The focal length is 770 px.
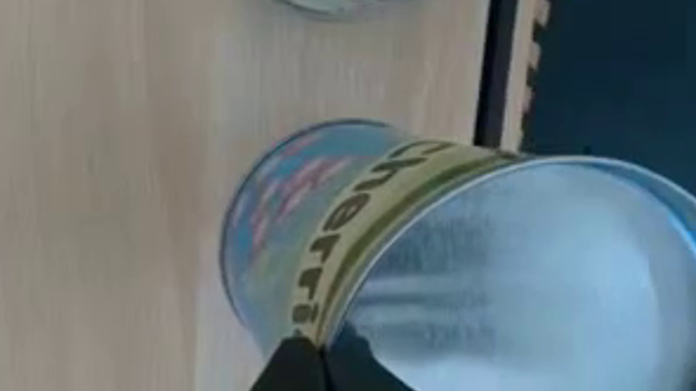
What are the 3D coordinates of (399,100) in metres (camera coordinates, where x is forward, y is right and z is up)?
(0.249, 0.015, 0.030)

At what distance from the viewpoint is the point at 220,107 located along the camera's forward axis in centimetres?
23.2

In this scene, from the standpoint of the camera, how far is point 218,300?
239mm

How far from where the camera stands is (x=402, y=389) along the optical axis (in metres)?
0.09

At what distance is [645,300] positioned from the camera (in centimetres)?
13.7

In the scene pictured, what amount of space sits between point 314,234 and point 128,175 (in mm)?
113

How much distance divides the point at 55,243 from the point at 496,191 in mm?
147

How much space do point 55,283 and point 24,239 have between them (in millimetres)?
17

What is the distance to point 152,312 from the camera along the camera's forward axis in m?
0.23

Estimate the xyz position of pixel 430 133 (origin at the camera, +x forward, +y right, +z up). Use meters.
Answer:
(0.254, 0.025, 0.020)

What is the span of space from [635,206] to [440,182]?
1.46 inches

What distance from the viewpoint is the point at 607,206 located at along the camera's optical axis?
0.13 m

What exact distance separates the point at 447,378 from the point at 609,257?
0.03 meters

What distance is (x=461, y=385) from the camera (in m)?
0.13

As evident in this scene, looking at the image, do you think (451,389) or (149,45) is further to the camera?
(149,45)

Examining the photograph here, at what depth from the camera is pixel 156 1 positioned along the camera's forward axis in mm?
223

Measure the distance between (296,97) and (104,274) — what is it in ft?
0.26

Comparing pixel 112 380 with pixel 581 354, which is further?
pixel 112 380

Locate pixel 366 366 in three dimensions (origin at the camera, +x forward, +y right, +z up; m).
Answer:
(0.096, 0.002, -0.022)

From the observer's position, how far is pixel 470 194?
0.13 m
